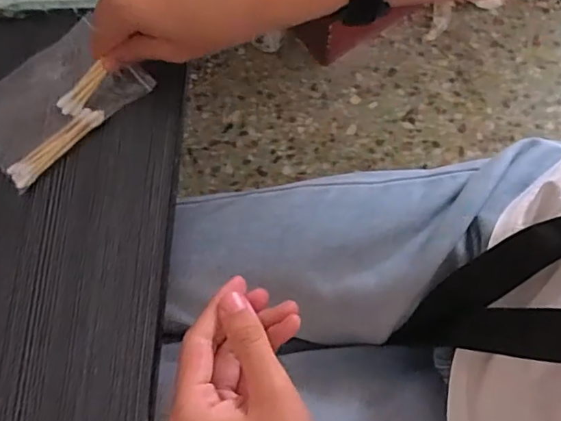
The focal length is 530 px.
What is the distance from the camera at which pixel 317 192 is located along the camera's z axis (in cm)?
42.0

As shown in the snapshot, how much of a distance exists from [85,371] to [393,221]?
23.3 cm

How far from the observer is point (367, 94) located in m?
0.924

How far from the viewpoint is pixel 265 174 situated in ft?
2.933

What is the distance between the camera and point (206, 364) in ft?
0.869

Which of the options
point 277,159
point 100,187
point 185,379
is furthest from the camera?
point 277,159

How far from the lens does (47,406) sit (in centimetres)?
34.0

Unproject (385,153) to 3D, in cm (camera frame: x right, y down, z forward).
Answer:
(17.7, -9.5, 89.3)

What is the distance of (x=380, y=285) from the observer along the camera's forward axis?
38.6 cm

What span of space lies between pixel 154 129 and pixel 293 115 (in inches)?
21.84

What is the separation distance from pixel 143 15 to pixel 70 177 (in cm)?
12.6

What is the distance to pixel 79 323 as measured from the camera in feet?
1.166

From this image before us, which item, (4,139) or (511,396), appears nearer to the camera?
(511,396)

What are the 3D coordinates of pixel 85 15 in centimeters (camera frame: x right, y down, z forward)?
(-14.3, -14.3, 40.2)

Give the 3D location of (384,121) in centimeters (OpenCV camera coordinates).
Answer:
(17.9, -15.2, 91.1)

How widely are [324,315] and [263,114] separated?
22.65 inches

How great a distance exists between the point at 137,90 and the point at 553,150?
0.333 m

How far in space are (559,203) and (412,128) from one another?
0.556 m

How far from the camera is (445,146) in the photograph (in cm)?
89.0

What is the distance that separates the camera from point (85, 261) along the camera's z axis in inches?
14.29

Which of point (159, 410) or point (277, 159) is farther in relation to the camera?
point (277, 159)

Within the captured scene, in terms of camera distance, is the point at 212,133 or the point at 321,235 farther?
the point at 212,133

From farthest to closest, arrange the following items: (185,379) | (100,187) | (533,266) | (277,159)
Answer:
(277,159) > (100,187) > (533,266) > (185,379)
